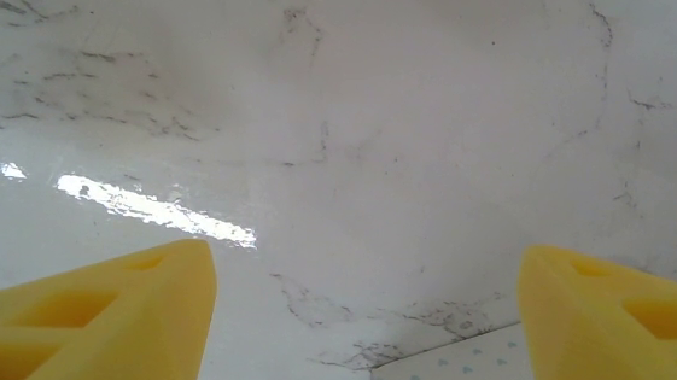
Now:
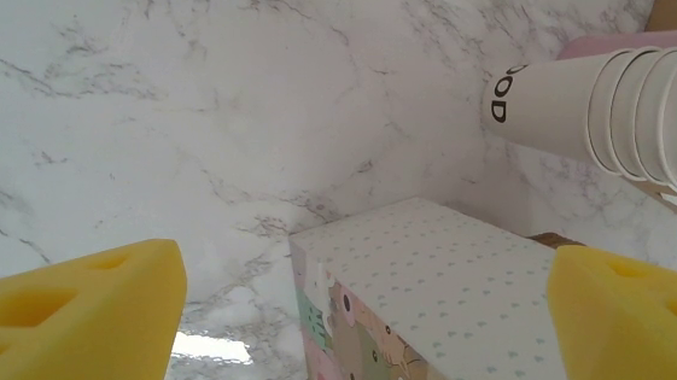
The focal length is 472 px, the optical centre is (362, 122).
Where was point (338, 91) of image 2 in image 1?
[560, 136]
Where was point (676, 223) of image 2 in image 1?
out of view
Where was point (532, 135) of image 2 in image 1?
out of view
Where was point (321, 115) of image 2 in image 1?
[516, 179]
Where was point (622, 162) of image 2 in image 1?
out of view
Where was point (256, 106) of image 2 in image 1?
[401, 160]
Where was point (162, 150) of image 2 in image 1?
[196, 238]
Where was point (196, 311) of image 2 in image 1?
out of view
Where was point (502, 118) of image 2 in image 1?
out of view
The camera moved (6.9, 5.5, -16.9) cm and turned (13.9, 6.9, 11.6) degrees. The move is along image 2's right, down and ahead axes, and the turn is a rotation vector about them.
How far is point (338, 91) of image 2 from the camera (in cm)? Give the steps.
Match in image 1: (560, 136)
Lens distortion: small
Corrected for the turn = (560, 136) rotated by (-13.9, -6.9, -11.6) degrees = (511, 215)
Parallax in x = 511 − 338 = 173 px
Pixels from centre = 511 − 362 = 149 px
Depth = (focal length × move right − pixels from centre × move ahead) ÷ parallax = (472 × 6.9 − 149 × (-16.9)) ÷ 173 = (3256.8 − (-2518.1)) ÷ 173 = 5774.9 ÷ 173 = 33.4 cm
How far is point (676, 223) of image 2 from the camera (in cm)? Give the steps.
Match in image 1: out of view, so can't triangulate
Depth ≈ 57.9 cm
